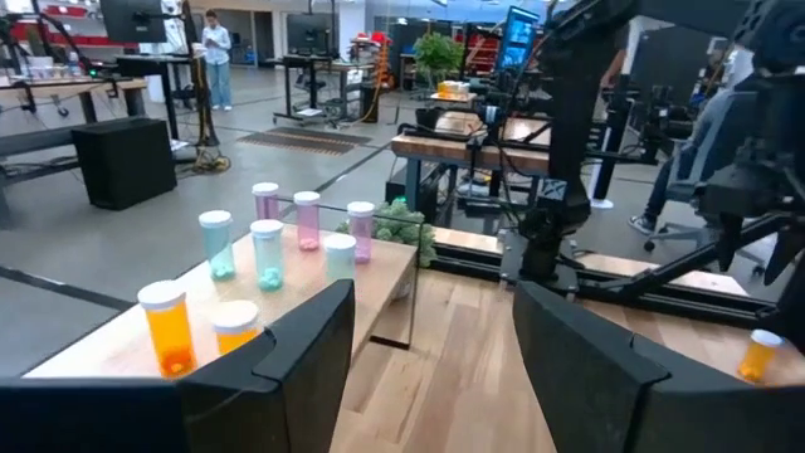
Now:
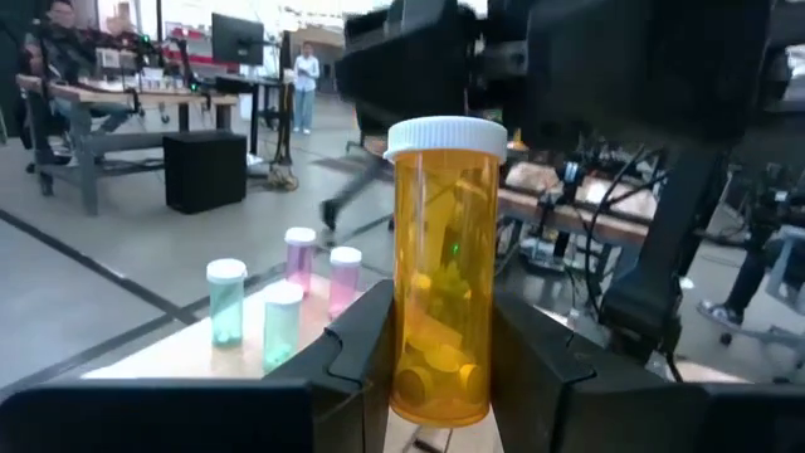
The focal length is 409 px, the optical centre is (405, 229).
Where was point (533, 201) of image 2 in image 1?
[462, 145]
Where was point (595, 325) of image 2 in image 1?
[516, 237]
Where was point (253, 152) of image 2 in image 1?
[175, 137]
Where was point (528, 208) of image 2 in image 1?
[458, 151]
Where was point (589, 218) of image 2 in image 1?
[511, 153]
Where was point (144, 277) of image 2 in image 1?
[85, 280]
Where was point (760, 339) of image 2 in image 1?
[668, 241]
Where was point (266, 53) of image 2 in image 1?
[167, 27]
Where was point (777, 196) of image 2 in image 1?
[660, 113]
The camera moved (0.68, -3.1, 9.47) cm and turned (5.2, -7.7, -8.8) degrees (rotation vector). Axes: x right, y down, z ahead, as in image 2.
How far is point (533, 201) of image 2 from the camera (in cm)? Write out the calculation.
In image 1: (462, 145)
Lens distortion: small
Without the rotation = (462, 145) rotated by (-5.2, 7.7, 8.8) degrees = (528, 195)
Disparity in y = 195 - 201 = -6 px, too small to triangulate
Depth by eye: about 159.5 cm
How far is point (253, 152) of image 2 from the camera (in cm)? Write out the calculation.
In image 1: (175, 137)
Lens distortion: small
Without the rotation = (175, 137) rotated by (-5.2, 7.7, 8.8) degrees = (258, 152)
Disparity in x = 258 - 253 = 5 px, too small to triangulate
Depth by eye: about 421.8 cm
